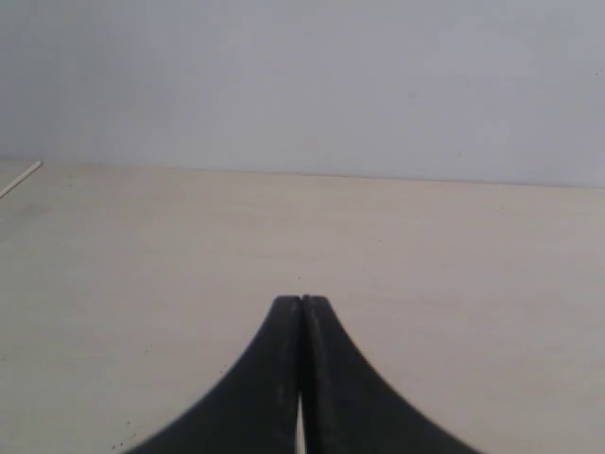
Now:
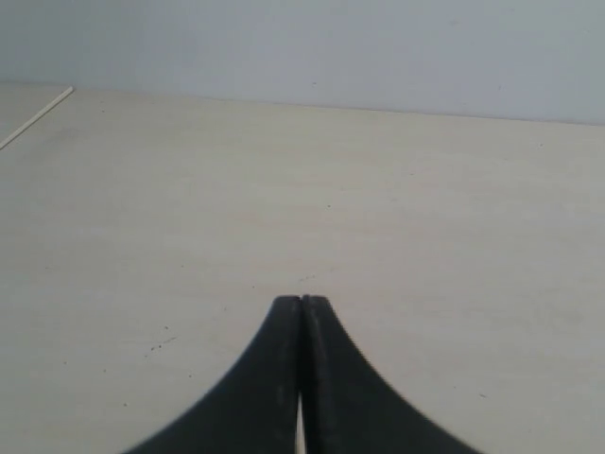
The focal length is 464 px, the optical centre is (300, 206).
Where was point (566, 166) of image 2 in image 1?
[527, 233]
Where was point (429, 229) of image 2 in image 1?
[399, 302]
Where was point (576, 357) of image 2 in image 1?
[548, 437]
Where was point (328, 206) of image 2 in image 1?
[298, 281]
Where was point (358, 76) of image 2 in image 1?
[326, 147]
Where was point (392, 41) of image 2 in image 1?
[356, 115]
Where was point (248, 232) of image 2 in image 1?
[216, 312]
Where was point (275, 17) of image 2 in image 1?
[244, 94]
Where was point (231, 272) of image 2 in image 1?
[198, 358]
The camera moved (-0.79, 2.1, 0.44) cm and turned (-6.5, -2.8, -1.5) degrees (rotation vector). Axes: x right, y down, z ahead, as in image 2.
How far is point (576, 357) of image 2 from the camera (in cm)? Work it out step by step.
In image 1: (548, 437)
Lens distortion: small
With the camera's turn undone = (548, 437) rotated by (6.5, 2.8, 1.5) degrees = (559, 386)
Shift in y = 386 − 357 = 29 px
Pixels from centre = 386 − 206 = 180 px
Depth = (focal length × move down − pixels from centre × move ahead) / shift = (464 × 2.1 − 180 × 0.44) / 29 = (974.4 − 79.2) / 29 = 895.2 / 29 = 30.9 cm
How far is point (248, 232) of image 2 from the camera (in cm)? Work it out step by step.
In image 1: (216, 312)
Lens distortion: small
With the camera's turn undone = (216, 312) rotated by (6.5, 2.8, 1.5) degrees = (239, 255)
Shift in y = 255 − 232 = 23 px
Pixels from centre = 255 − 206 = 49 px
Depth = (focal length × move down − pixels from centre × move ahead) / shift = (464 × 2.1 − 49 × 0.44) / 23 = (974.4 − 21.56) / 23 = 952.84 / 23 = 41.4 cm
